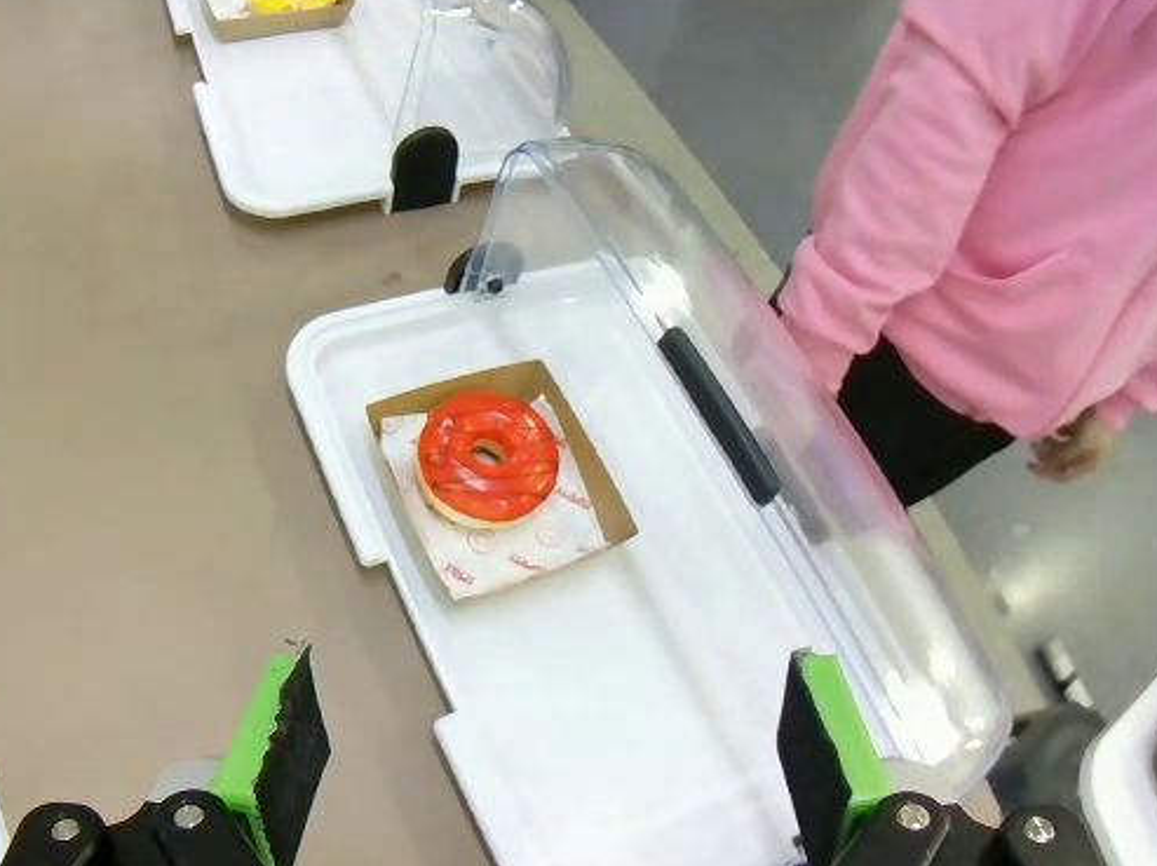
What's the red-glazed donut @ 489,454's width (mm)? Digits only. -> 86
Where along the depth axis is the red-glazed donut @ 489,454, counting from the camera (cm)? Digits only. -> 53.3
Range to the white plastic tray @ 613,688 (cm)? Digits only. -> 49.5
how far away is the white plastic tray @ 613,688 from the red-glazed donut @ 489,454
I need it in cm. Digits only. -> 16.4
